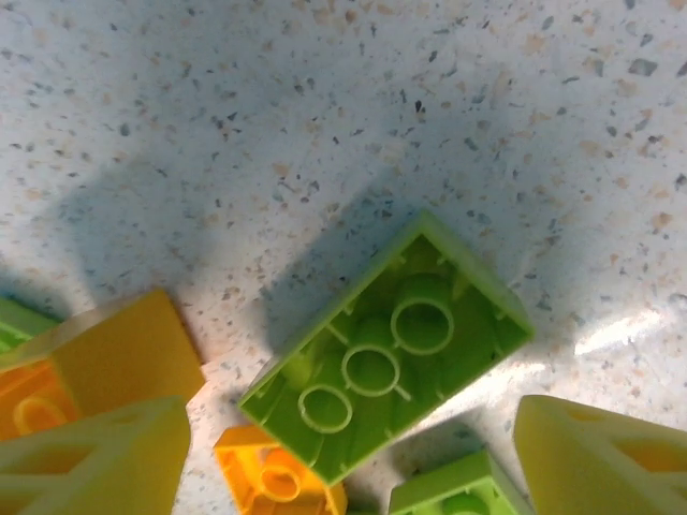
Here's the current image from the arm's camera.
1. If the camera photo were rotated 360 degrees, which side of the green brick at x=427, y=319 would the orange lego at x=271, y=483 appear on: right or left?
Left
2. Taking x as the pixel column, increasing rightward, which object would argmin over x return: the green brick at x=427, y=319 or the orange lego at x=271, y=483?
The orange lego
